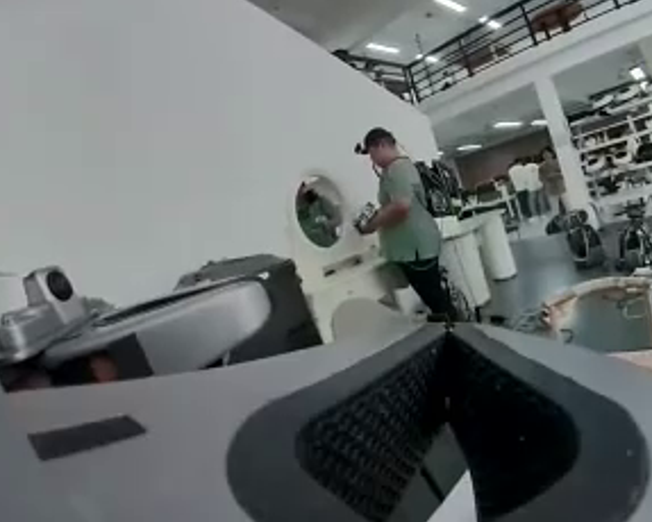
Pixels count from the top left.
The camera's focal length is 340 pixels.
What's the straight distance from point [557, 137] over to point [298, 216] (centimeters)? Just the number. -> 365
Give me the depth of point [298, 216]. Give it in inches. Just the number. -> 105
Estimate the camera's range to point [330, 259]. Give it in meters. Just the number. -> 2.75
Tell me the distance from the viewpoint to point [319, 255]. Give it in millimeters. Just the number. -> 2707
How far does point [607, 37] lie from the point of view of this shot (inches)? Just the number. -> 105
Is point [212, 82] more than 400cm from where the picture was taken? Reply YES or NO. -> NO.
